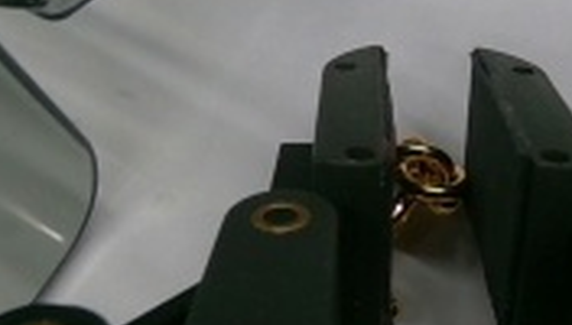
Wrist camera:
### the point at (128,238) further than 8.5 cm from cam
yes

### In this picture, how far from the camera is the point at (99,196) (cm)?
12 cm

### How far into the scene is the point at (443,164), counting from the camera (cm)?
10 cm

